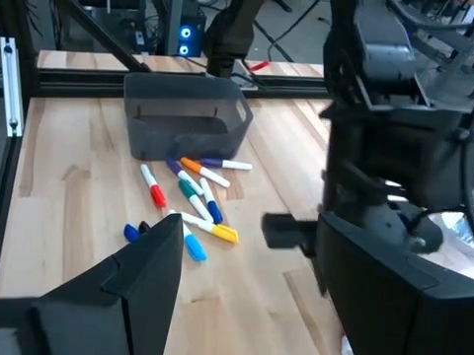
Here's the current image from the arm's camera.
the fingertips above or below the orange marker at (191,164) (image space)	below
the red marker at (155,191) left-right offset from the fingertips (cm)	11.0 to the left
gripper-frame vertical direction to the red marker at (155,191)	down
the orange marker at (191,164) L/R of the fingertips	left
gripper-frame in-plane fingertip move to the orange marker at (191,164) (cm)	6.6 to the left; 10.8 down
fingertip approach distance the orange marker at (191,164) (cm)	38.6
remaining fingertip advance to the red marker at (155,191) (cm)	32.0
